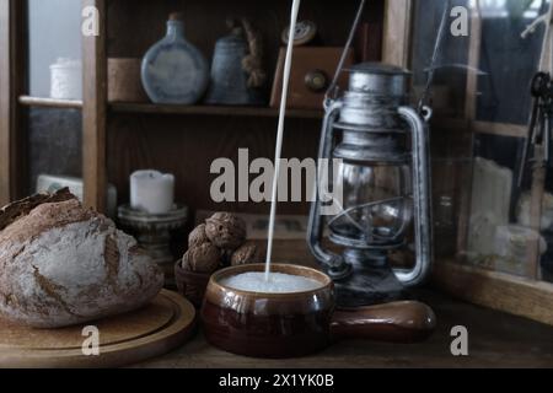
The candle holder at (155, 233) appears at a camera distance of 138 cm.
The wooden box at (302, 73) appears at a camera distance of 134 cm.
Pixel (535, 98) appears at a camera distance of 116 cm.
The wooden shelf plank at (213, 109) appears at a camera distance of 134 cm.
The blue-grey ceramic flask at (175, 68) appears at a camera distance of 135 cm.
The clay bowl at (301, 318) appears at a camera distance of 103 cm.
